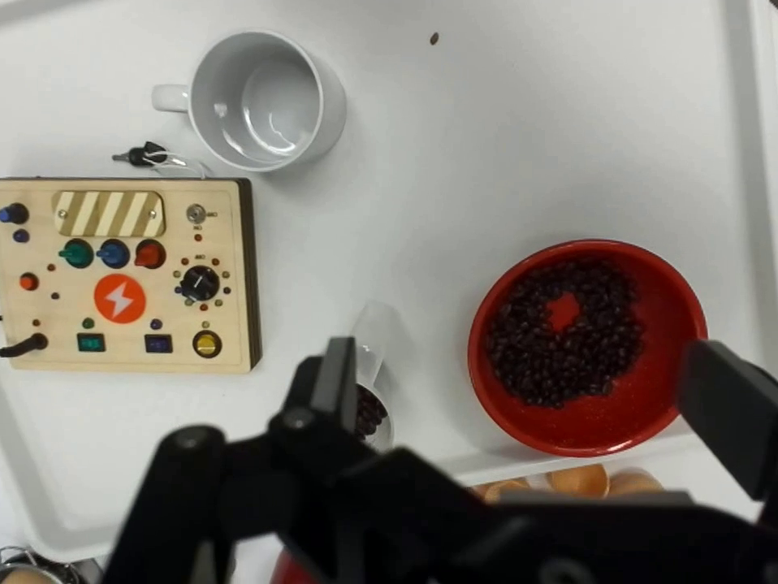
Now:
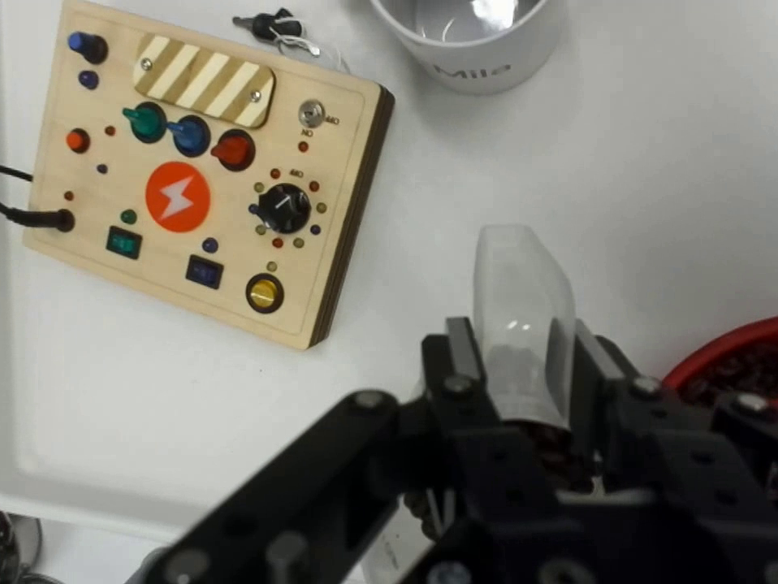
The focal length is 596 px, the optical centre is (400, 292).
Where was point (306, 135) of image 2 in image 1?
[197, 229]
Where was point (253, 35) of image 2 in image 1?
[131, 164]
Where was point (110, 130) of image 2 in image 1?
[51, 267]
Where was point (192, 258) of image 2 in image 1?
[146, 337]
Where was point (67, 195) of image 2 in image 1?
[35, 322]
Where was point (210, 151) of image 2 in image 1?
[132, 260]
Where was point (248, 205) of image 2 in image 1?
[174, 288]
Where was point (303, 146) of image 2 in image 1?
[198, 237]
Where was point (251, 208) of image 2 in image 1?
[176, 289]
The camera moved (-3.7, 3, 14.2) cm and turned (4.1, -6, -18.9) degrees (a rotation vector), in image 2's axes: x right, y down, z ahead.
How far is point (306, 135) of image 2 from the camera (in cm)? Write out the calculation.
In image 1: (197, 229)
Lens distortion: small
Corrected for the turn = (197, 229) rotated by (-4.1, 6, 18.9) degrees = (288, 222)
Parallax in y = 222 − 135 = 87 px
Pixels from centre = 222 − 292 = -70 px
Depth = (focal length × move down − pixels from centre × move ahead) / parallax = (596 × 3 − (-70) × 14.2) / 87 = (1788 − (-994)) / 87 = 2782 / 87 = 32.0 cm
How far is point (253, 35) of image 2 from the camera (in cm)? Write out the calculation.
In image 1: (131, 164)
Lens distortion: small
Corrected for the turn = (131, 164) rotated by (-4.1, 6, 18.9) degrees = (251, 145)
Parallax in y = 145 − 35 = 110 px
Pixels from centre = 145 − 292 = -147 px
Depth = (focal length × move down − pixels from centre × move ahead) / parallax = (596 × 3 − (-147) × 14.2) / 110 = (1788 − (-2087.4)) / 110 = 3875.4 / 110 = 35.2 cm
